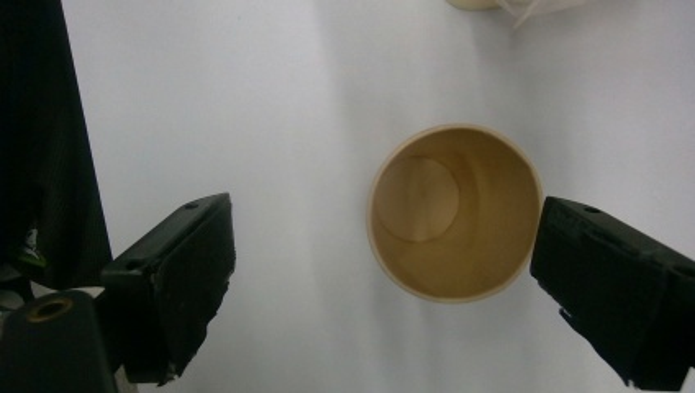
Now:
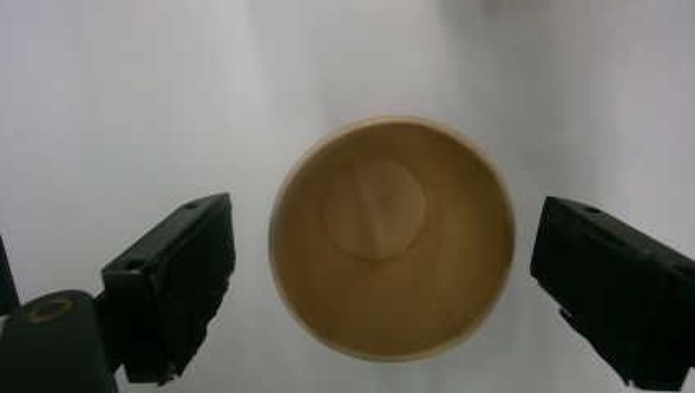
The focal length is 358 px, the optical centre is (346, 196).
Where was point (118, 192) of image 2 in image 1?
[204, 181]
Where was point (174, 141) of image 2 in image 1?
[254, 140]
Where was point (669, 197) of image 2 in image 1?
[657, 199]
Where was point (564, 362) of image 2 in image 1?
[570, 335]
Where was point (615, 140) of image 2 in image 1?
[614, 151]
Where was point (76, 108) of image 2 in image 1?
[173, 111]
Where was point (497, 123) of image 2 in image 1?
[520, 135]
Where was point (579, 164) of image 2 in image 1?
[585, 170]
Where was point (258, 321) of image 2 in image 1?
[315, 294]
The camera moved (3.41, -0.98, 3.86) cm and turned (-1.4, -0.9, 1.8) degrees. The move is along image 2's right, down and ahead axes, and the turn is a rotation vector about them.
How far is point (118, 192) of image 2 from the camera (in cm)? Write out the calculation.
In image 1: (204, 181)
Lens distortion: small
Corrected for the turn = (204, 181) rotated by (1.4, 0.9, -1.8) degrees = (210, 177)
Parallax in x = 210 − 118 = 92 px
Pixels from centre = 210 − 346 = -136 px
Depth = (focal length × move right − pixels from centre × move ahead) / parallax = (358 × 3.41 − (-136) × 3.86) / 92 = (1220.78 − (-524.96)) / 92 = 1745.74 / 92 = 19.0 cm
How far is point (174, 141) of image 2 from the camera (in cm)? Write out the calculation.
In image 1: (254, 140)
Lens distortion: small
Corrected for the turn = (254, 140) rotated by (1.4, 0.9, -1.8) degrees = (258, 134)
Parallax in x = 258 − 174 = 84 px
Pixels from centre = 258 − 346 = -88 px
Depth = (focal length × move right − pixels from centre × move ahead) / parallax = (358 × 3.41 − (-88) × 3.86) / 84 = (1220.78 − (-339.68)) / 84 = 1560.46 / 84 = 18.6 cm
